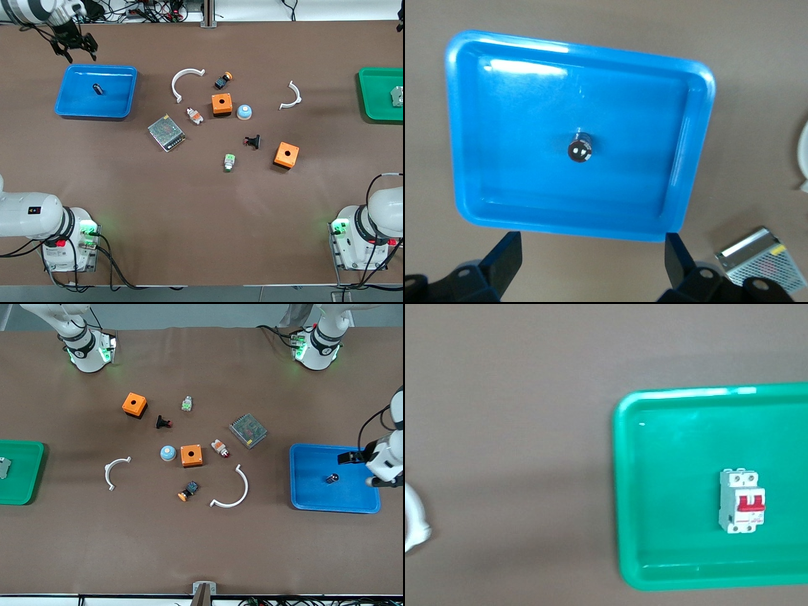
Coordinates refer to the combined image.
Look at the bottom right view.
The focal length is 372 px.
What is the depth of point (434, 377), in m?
0.479
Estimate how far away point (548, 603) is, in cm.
54.2
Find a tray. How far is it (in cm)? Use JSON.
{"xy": [739, 577], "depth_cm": 50.5}
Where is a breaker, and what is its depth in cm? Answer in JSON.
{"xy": [743, 500], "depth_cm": 44.2}
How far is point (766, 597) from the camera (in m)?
0.537
